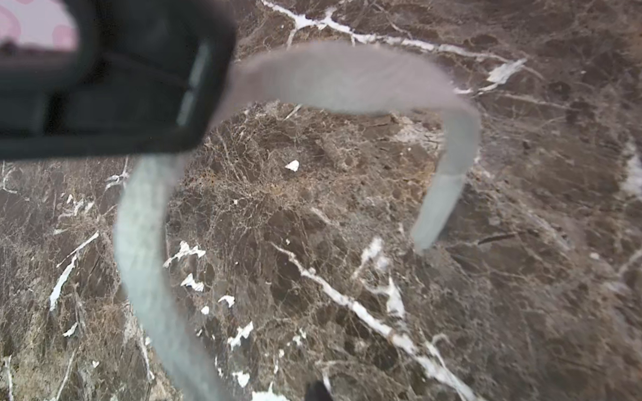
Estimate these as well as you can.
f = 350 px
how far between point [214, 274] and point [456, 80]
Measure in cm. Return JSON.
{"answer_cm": 20.5}
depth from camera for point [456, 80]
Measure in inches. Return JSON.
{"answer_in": 9.8}
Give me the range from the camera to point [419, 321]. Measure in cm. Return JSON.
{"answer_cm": 19.6}
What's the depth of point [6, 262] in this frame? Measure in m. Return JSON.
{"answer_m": 0.336}
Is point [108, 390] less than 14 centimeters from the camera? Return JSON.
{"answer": false}
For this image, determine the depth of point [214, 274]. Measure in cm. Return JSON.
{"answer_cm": 24.6}
